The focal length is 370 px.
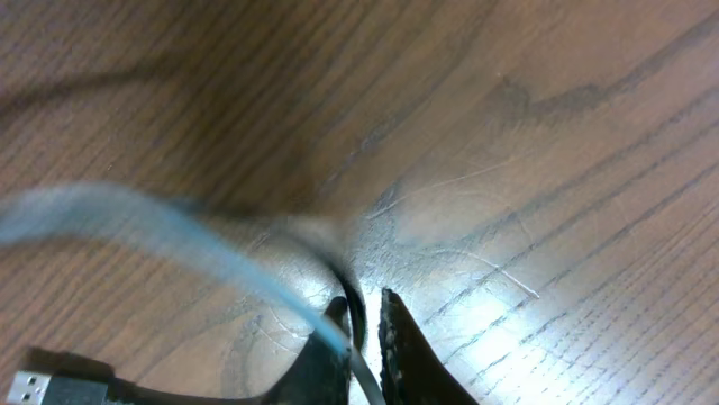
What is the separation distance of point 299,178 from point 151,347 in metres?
0.094

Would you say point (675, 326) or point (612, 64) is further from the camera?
point (675, 326)

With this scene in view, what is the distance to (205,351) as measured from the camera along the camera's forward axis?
5.92 inches

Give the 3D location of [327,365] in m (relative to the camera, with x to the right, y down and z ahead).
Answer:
(-0.005, 0.028, 0.061)

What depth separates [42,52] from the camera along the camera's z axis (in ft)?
0.412

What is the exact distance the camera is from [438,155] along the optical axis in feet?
0.459

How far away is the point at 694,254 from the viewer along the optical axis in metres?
0.152

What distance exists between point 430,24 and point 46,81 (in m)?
0.138

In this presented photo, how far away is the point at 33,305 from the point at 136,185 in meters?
0.066

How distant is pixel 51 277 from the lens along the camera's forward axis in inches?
5.55

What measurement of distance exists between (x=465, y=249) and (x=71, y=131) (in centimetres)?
15.5

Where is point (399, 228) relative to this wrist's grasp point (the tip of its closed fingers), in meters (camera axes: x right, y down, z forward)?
(0.017, -0.024, 0.050)

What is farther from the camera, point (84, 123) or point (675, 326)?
point (675, 326)

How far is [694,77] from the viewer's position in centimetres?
13.9

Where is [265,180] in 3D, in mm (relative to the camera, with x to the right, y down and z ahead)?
(-34, -8, 138)

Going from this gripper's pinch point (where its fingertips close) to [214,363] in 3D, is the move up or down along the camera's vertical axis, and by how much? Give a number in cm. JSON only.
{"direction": "down", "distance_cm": 3.3}

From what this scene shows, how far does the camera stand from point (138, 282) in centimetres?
14.3

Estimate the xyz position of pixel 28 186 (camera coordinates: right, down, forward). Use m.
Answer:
(-0.122, -0.005, 0.134)

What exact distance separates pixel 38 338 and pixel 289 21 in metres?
0.159

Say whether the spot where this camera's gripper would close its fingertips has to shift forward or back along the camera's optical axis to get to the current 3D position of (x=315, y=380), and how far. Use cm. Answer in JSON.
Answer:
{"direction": "back", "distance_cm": 3.9}

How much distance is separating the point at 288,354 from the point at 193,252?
5.7 centimetres

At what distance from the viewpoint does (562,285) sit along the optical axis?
15.2 cm

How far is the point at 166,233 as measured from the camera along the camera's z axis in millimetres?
140

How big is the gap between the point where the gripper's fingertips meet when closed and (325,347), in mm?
28
